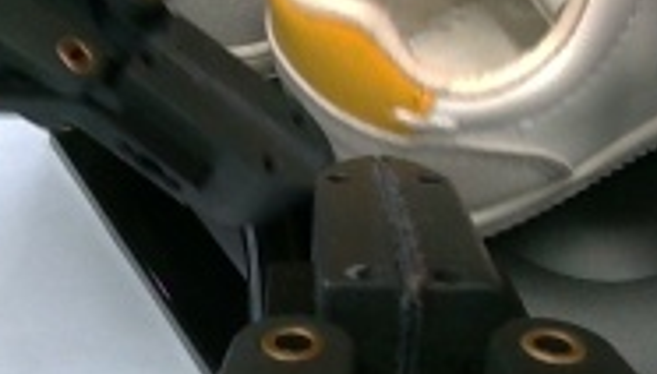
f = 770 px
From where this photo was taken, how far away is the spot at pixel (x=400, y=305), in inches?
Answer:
3.1 in from the camera.
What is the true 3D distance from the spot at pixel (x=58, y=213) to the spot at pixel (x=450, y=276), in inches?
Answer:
Roughly 10.0 in in a straight line.
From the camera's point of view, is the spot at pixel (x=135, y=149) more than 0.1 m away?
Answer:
Yes
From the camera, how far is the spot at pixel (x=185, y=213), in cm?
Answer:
Maybe 28.9 cm.
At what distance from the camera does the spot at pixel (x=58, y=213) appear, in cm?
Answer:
Maybe 30.3 cm.
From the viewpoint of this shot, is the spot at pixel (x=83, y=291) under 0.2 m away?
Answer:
No
